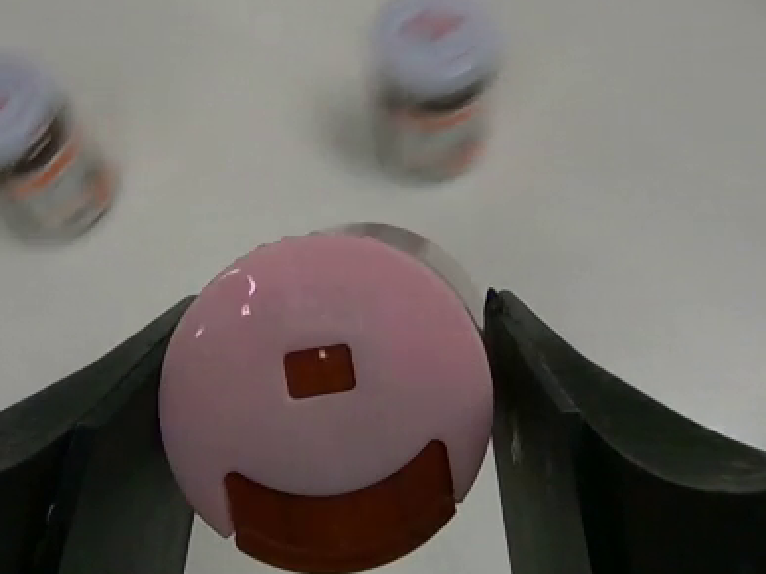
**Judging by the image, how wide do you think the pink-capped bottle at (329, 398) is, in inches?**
1.8in

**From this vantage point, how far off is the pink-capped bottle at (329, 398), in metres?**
0.106m

